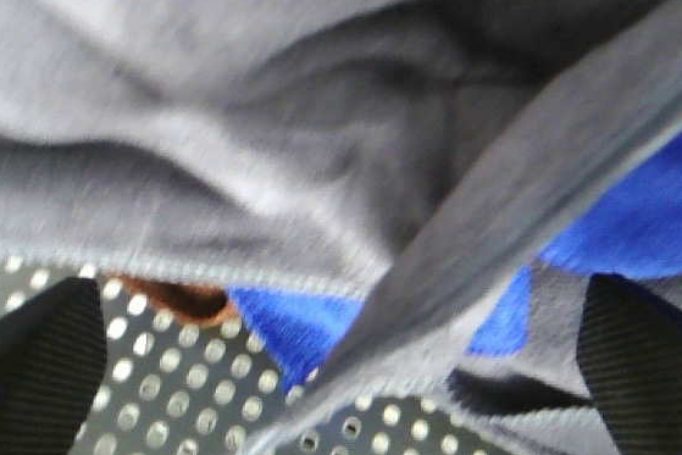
1. is the gripper right of the blue cloth at [663, 212]?
Nope
2. Up or down: where is the dark charcoal-grey towel at [261, 103] in the image relative to the blue cloth at [663, 212]?
up
3. Does going left move the gripper away from the dark charcoal-grey towel at [261, 103]?
Nope
